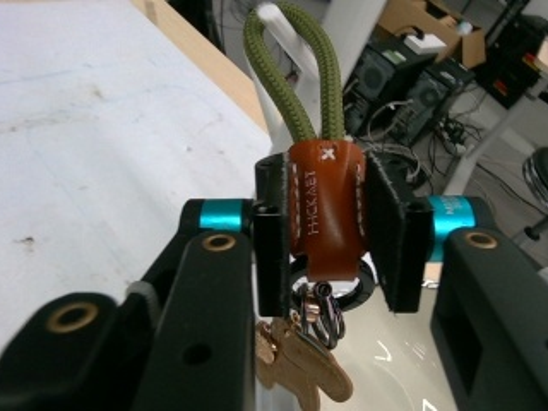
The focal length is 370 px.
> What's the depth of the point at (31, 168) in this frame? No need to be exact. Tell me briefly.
Close to 0.31 m.
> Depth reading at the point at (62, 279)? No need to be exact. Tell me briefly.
Its depth is about 0.26 m.
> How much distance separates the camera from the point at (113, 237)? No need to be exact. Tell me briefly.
Somewhere near 0.29 m.
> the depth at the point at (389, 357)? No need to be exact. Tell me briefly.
Depth: 0.24 m.
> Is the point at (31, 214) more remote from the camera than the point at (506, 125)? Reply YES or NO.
NO
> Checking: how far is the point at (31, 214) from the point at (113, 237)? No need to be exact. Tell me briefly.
Approximately 0.06 m.
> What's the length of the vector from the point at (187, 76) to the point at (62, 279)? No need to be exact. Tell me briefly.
I get 0.28 m.
